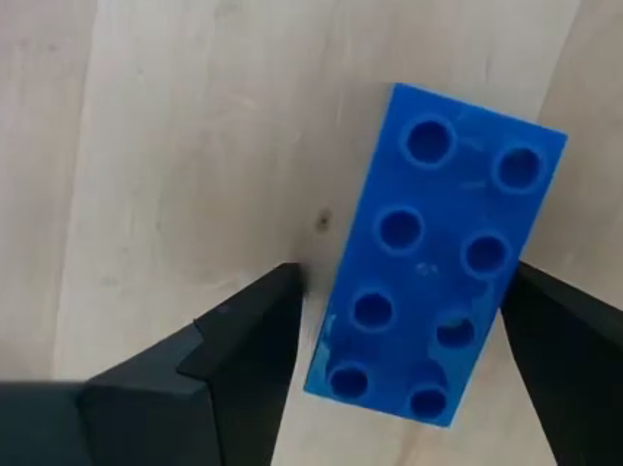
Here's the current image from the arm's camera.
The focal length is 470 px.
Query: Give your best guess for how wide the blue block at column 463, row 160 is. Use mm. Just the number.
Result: 30
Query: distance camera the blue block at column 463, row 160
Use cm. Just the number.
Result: 8.0
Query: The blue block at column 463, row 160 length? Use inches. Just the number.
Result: 2.4
